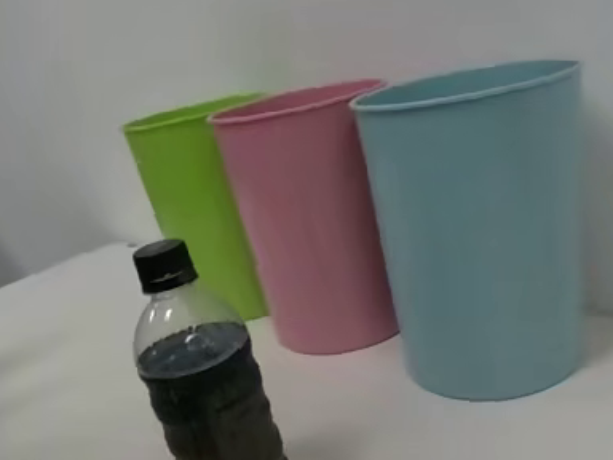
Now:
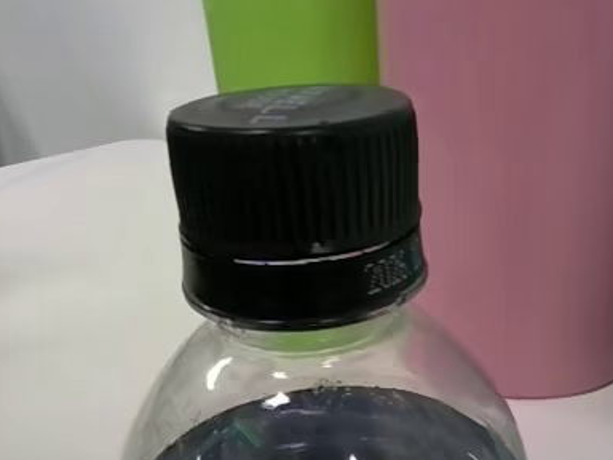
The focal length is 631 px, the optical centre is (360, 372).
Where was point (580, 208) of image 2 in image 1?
[336, 247]
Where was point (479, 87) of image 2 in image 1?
[272, 200]
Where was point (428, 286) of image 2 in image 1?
[280, 300]
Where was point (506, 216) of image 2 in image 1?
[303, 257]
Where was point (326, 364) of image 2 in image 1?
[177, 301]
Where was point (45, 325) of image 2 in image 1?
[71, 367]
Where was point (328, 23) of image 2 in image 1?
[206, 171]
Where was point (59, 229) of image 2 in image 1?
[64, 314]
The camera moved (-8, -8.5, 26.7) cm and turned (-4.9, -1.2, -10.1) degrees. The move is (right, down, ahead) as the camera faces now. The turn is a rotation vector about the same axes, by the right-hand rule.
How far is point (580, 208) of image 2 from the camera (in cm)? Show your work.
In image 1: (336, 247)
Lens distortion: small
Without the rotation = (336, 247) rotated by (4.9, 1.2, 10.1) degrees = (376, 189)
Parallax in x = 376 − 580 = -204 px
Pixels from centre = 376 − 360 = 16 px
Depth = (focal length × move right − pixels from centre × move ahead) / parallax = (631 × (-8) − 16 × 26.7) / (-204) = (-5048 − 427.2) / (-204) = -5475.2 / (-204) = 26.8 cm
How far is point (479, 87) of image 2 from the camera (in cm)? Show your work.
In image 1: (272, 200)
Lens distortion: small
Without the rotation = (272, 200) rotated by (4.9, 1.2, 10.1) degrees = (320, 129)
Parallax in x = 320 − 479 = -159 px
Pixels from centre = 320 − 360 = -40 px
Depth = (focal length × move right − pixels from centre × move ahead) / parallax = (631 × (-8) − (-40) × 26.7) / (-159) = (-5048 − (-1068)) / (-159) = -3980 / (-159) = 25.0 cm
